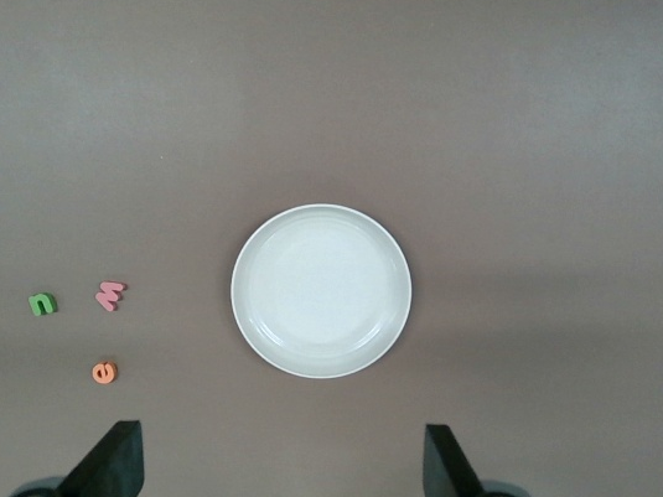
[request] The spot at 469,410 is how far from the camera in m?
[reply] 0.580 m from the camera.
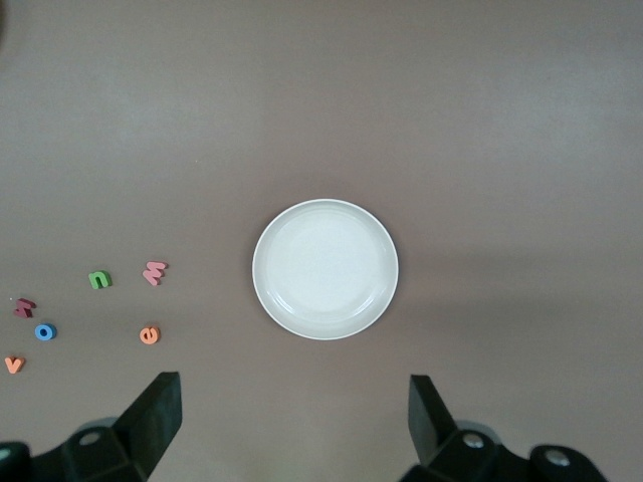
[request] The spot at 82,15 is how far from the camera in m?
[reply] 0.495 m from the camera.
